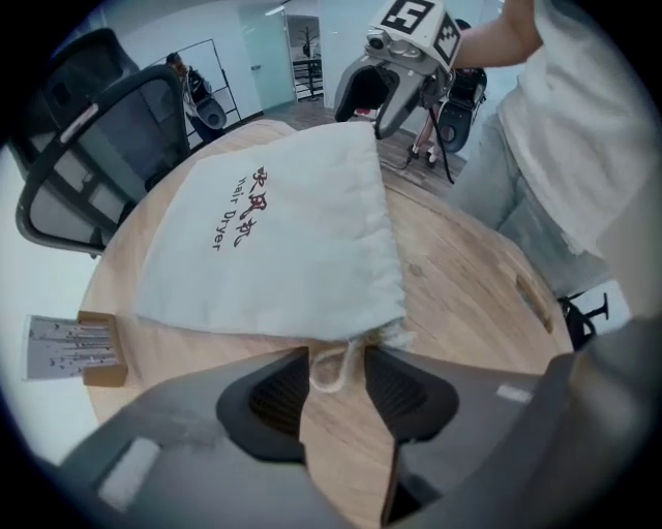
camera depth of the bag located at x=270, y=239: 11.6 cm
the spot at pixel x=273, y=230 depth estimate: 11.9 cm
the spot at pixel x=276, y=263 depth: 10.7 cm
camera range to the spot at pixel x=426, y=225: 14.5 cm
the spot at pixel x=273, y=230–the spot at pixel x=353, y=372 distance: 12.2 cm
Euclidean distance the bag located at x=270, y=239 to the spot at pixel x=426, y=225: 14.9 cm
depth of the spot at pixel x=353, y=372: 9.7 cm
